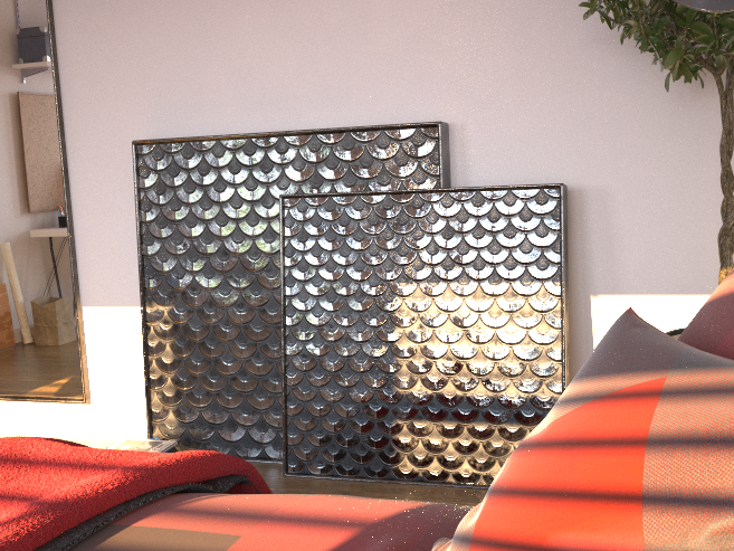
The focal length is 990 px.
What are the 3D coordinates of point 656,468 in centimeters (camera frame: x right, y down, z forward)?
(33, 22, 111)

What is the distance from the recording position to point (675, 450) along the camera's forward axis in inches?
43.8

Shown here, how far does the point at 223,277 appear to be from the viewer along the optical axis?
3.78 m

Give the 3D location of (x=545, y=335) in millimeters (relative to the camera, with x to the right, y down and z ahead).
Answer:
(593, 200, 3271)

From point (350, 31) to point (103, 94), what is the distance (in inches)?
42.4

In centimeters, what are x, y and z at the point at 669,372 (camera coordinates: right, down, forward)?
(39, 13, 127)

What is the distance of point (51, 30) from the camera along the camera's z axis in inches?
157

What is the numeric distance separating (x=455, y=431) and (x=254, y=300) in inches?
36.4

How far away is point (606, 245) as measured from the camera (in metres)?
3.38

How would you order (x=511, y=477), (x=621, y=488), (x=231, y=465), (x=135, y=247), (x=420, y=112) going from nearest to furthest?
(x=621, y=488), (x=511, y=477), (x=231, y=465), (x=420, y=112), (x=135, y=247)

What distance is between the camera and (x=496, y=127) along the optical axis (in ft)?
11.3

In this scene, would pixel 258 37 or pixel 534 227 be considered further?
pixel 258 37

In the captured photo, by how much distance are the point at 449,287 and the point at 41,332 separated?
1.87 metres

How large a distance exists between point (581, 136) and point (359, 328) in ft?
3.33

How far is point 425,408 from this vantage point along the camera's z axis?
3418mm

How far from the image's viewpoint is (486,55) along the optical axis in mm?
3430

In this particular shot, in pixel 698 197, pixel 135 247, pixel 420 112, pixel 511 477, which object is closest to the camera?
pixel 511 477

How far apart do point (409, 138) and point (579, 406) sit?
224 cm

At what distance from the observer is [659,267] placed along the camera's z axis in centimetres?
333

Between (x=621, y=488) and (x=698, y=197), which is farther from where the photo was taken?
(x=698, y=197)

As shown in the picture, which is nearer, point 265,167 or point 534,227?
point 534,227

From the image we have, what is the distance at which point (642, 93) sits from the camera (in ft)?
10.7

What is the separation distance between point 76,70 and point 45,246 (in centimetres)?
74
